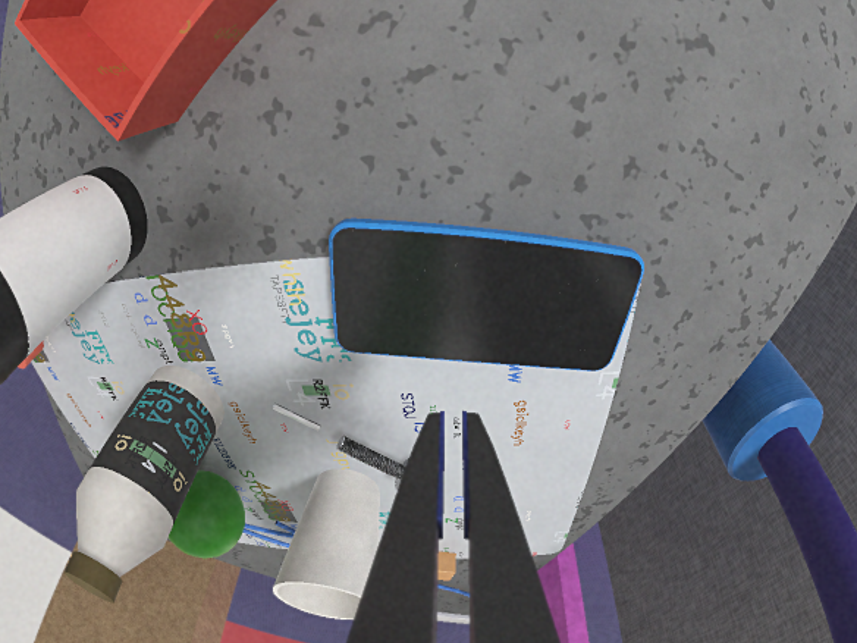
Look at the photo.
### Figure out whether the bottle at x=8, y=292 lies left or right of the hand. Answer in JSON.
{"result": "left"}

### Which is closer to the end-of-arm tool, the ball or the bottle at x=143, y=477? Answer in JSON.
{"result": "bottle"}

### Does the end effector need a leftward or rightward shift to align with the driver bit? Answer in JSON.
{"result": "left"}

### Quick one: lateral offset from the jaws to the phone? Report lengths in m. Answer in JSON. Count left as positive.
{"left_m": -0.012}

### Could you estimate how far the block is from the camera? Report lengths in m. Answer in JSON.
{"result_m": 0.338}

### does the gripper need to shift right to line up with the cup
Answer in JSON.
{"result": false}

